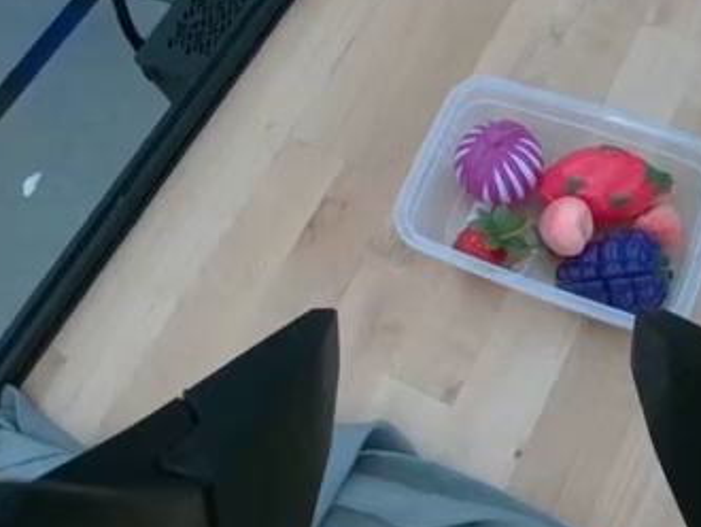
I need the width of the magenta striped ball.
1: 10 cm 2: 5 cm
2
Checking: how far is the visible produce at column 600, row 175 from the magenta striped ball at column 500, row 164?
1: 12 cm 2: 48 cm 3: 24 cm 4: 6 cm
4
